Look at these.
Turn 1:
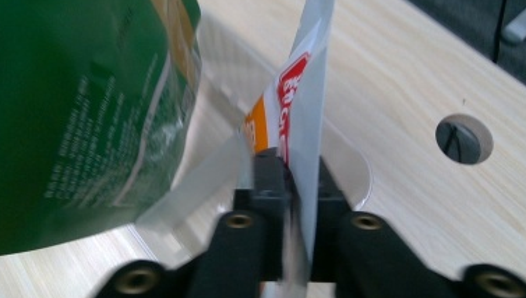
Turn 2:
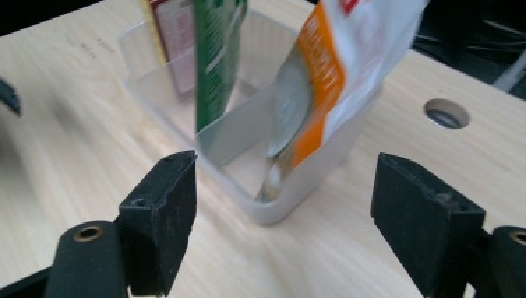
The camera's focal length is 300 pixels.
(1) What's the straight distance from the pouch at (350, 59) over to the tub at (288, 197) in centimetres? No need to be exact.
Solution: 12 centimetres
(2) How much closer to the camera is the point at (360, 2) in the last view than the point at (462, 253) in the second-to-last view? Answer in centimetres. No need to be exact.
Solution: 8 centimetres
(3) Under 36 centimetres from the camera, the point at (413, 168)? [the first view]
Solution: Yes
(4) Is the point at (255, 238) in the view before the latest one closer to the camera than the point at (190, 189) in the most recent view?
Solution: Yes
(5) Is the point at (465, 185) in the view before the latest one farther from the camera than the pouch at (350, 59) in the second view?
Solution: Yes
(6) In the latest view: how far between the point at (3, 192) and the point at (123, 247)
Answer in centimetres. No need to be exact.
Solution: 32 centimetres
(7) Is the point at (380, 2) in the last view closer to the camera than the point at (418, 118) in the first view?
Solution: Yes
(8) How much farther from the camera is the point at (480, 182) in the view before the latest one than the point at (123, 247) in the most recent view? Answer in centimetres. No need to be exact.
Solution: 20 centimetres
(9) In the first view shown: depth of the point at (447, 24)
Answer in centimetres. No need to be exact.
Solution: 113 centimetres
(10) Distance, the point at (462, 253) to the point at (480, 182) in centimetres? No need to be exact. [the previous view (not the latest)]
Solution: 6 centimetres
